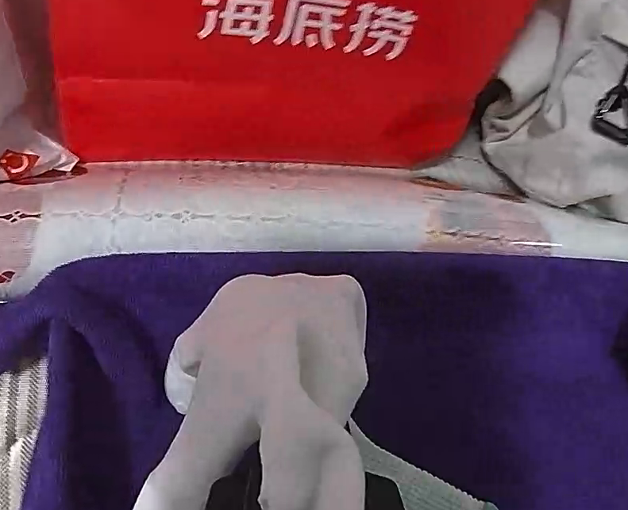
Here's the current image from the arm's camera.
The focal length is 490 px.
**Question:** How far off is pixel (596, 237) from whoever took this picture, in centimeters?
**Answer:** 26.4 cm

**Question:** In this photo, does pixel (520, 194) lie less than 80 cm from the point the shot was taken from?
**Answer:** Yes

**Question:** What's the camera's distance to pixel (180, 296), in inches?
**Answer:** 6.7 in

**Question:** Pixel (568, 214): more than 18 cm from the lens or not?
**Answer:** Yes

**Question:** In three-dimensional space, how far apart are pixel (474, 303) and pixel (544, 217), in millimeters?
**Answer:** 79 mm

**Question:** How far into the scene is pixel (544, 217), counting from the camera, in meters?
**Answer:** 0.256 m

